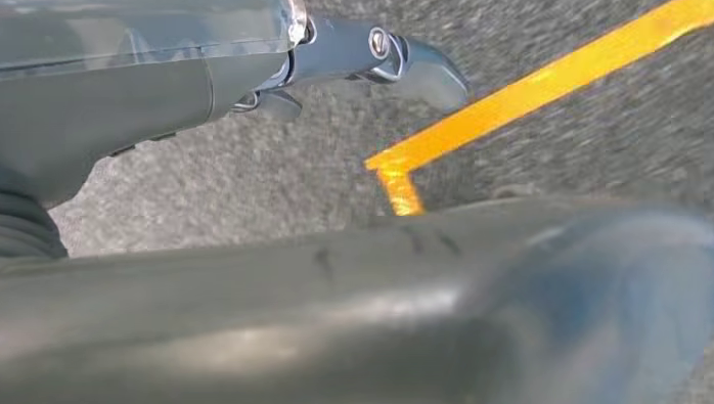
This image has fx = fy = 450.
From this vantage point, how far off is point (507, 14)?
About 54.6 centimetres.
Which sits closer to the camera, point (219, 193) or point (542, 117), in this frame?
Going with point (542, 117).
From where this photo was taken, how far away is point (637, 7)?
That's 50.9 centimetres.
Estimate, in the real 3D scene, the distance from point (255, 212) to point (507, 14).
I get 47.1 centimetres.
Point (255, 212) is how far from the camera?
It's 73.2 centimetres away.
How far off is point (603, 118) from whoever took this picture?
The camera is 55.5 centimetres from point (603, 118).
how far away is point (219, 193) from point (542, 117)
Roughly 50.8 centimetres in a straight line.
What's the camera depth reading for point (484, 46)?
Looks like 56.4 centimetres.
